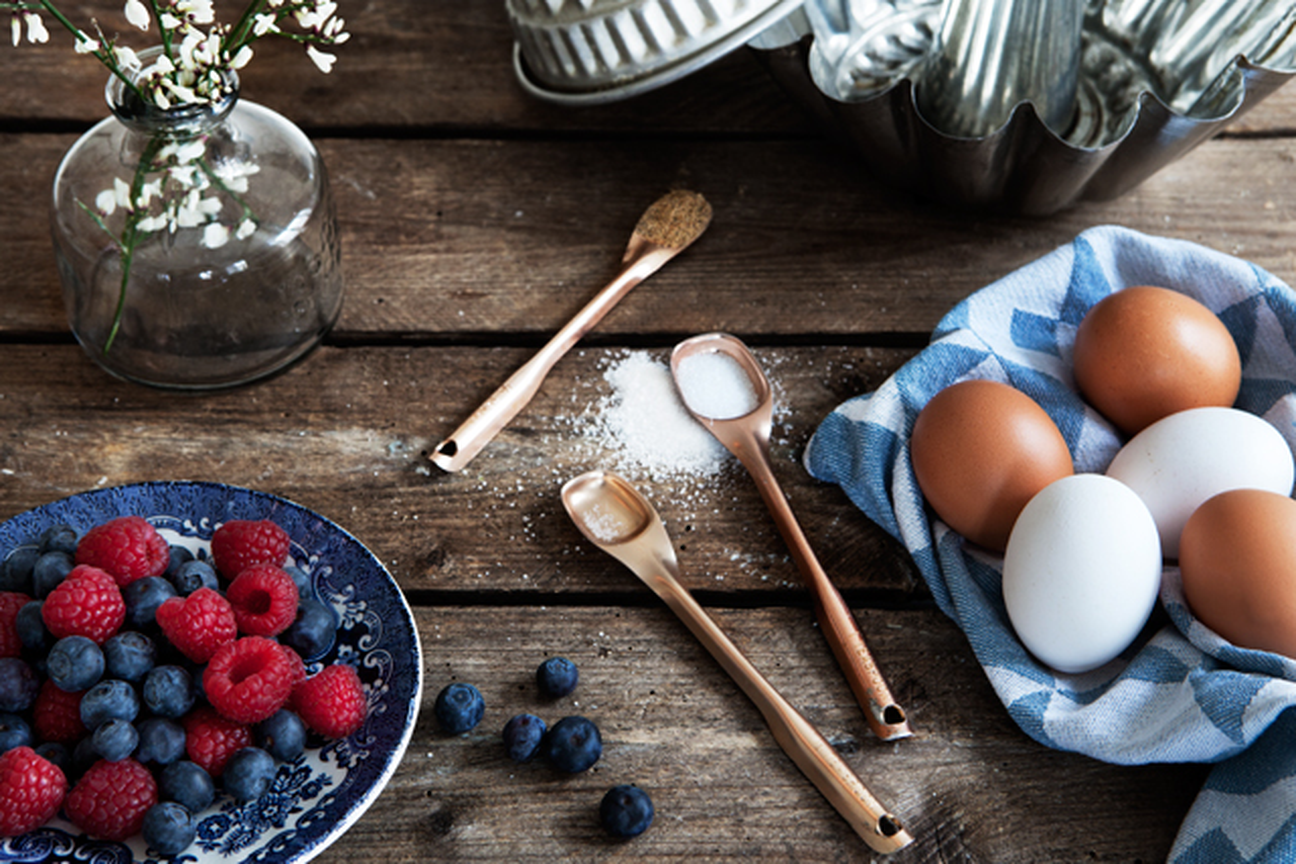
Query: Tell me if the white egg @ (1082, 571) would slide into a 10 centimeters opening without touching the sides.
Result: Yes.
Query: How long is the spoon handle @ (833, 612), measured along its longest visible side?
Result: 9.5 centimeters.
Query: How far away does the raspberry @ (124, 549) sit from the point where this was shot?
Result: 45.8 centimeters.
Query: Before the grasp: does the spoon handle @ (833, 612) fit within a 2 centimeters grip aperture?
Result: Yes.
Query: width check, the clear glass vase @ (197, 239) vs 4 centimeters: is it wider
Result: Yes.
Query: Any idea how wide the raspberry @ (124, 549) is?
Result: 1.9 centimeters.
